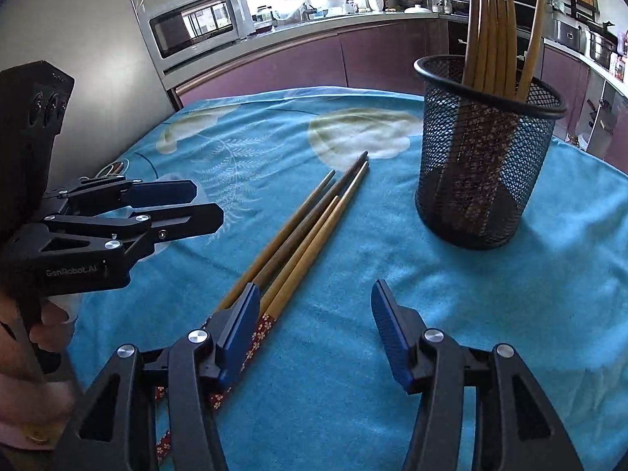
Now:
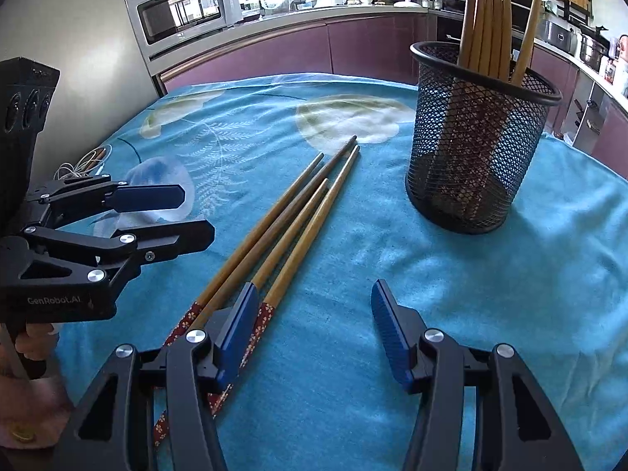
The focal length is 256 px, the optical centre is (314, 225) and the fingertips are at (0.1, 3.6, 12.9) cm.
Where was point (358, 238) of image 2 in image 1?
[366, 256]
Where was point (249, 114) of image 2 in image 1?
[262, 129]
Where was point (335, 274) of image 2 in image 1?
[343, 291]
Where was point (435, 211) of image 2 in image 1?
[444, 227]
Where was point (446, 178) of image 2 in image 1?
[454, 194]
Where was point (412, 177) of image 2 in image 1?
[421, 193]
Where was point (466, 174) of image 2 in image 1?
[474, 189]
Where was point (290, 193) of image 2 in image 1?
[302, 211]
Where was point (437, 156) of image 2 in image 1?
[445, 170]
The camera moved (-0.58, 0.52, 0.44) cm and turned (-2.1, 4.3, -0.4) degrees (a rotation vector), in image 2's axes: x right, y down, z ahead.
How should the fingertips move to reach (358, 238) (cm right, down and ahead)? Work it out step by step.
Match in image 1: (366, 256)
Lens distortion: too large to triangulate
Depth ≈ 15.2 cm
Right of the camera = (x - centre x) * depth / focal length = (358 - 314) * 15.2 / 256 = 2.6 cm
Down from the camera = (y - centre y) * depth / focal length = (238 - 225) * 15.2 / 256 = 0.8 cm
Offset = (right, down, depth) - fingertips = (2.6, 0.8, 15.2) - (0.1, 3.6, 12.9) = (2.5, -2.8, 2.3) cm
Between the fingers? no
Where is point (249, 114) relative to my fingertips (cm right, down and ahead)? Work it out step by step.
Match in image 1: (262, 129)
Lens distortion: small
Corrected for the turn = (262, 129) rotated by (2.1, -4.3, 0.4) degrees = (241, 116)
Shift in x = 241 - 249 = -8 px, too small to triangulate
Depth ≈ 28.5 cm
Right of the camera ≈ -7.9 cm
Down from the camera ≈ -13.6 cm
Offset = (right, down, depth) - fingertips = (-7.9, -13.6, 28.5) - (0.1, 3.6, 12.9) = (-8.0, -17.2, 15.6) cm
Between the fingers? no
